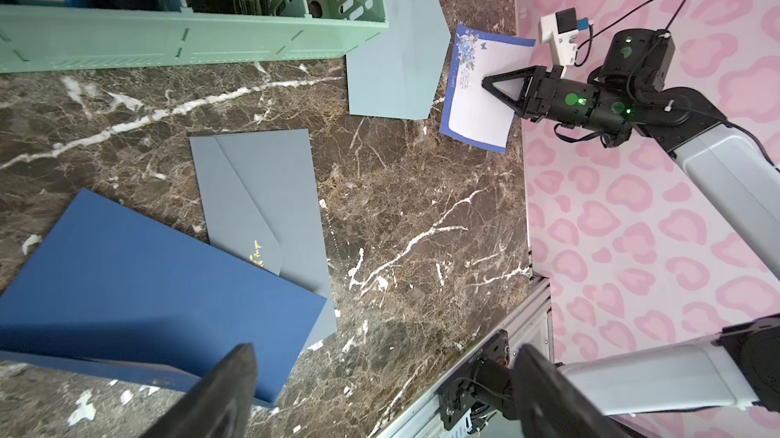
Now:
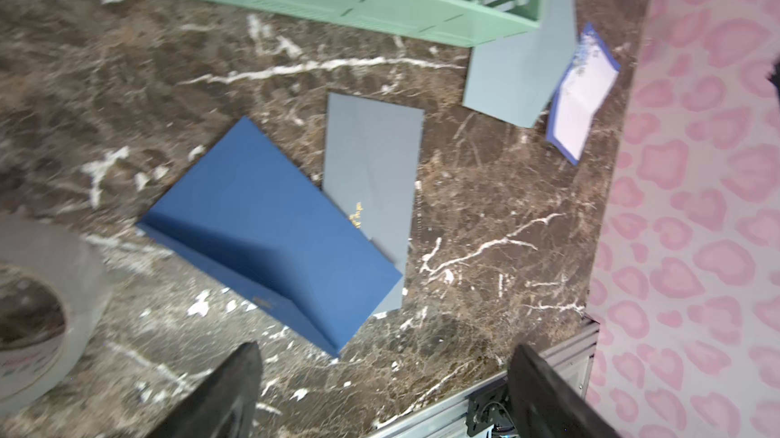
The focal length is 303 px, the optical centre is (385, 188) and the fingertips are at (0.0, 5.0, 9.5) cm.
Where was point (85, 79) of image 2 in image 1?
out of view
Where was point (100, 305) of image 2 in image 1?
out of view
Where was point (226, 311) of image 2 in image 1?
[120, 404]
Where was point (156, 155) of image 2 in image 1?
out of view
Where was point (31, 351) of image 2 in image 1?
out of view
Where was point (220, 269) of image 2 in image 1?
[96, 365]
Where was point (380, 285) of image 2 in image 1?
[304, 316]
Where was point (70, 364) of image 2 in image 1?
out of view
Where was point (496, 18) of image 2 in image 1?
[342, 27]
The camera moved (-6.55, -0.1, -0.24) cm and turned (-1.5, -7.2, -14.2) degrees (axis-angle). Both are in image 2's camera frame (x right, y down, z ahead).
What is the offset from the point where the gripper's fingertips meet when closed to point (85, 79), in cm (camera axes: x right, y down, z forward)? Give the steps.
Same point in image 1: out of view, so can't triangulate
Depth ≈ 19.4 cm
Right of the camera ≈ -19.2 cm
Down from the camera ≈ -6.6 cm
From the fingertips = (right, down, depth) − fingertips = (-19.2, -6.6, 19.4) − (0.0, 5.0, 9.5) = (-19.2, -11.6, 9.9) cm
Is that point where the fingertips would close? no
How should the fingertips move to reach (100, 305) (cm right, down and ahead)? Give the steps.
Same point in image 1: out of view, so can't triangulate
Depth ≈ 21.0 cm
Right of the camera ≈ -19.7 cm
Down from the camera ≈ 7.6 cm
From the fingertips = (right, down, depth) − fingertips = (-19.7, 7.6, 21.0) − (0.0, 5.0, 9.5) = (-19.7, 2.6, 11.5) cm
Is that point where the fingertips would close? no
